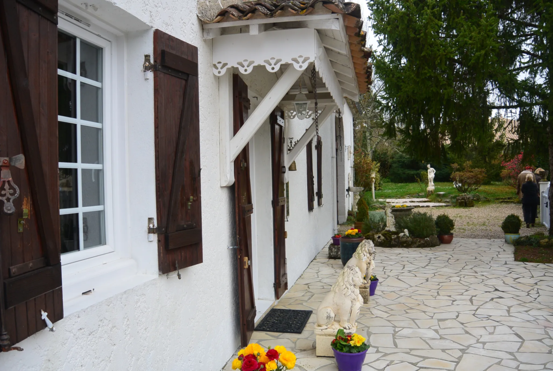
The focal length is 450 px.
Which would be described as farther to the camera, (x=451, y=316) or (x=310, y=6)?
(x=451, y=316)

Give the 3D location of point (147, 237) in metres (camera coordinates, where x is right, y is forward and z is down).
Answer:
(-0.85, 2.93, 0.34)

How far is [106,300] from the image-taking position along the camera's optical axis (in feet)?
7.89

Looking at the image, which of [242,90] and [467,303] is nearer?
[242,90]

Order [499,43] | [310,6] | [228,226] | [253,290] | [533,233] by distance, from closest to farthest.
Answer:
[310,6] → [228,226] → [253,290] → [499,43] → [533,233]

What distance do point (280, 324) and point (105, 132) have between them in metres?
3.45

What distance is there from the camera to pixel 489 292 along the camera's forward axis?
267 inches

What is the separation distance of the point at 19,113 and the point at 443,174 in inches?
1442

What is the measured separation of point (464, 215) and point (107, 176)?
1727 centimetres

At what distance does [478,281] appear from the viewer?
7.47 m

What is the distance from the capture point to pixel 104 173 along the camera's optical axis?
2822 millimetres

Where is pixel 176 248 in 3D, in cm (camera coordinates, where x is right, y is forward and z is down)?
(-70, 310, 44)

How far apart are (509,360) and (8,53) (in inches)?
187

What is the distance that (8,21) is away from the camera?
5.59ft

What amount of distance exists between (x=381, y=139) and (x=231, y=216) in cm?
2601

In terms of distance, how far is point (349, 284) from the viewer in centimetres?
449

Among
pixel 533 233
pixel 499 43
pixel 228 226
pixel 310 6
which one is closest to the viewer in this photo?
pixel 310 6

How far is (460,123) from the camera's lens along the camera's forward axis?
10039 millimetres

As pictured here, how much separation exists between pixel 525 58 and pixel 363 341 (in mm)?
9347

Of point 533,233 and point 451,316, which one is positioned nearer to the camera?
point 451,316

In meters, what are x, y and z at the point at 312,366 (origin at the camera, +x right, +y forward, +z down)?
(0.35, 4.25, 1.72)

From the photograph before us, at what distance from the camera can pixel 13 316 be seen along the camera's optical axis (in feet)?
5.65

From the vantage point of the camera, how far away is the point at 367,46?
55.3 ft
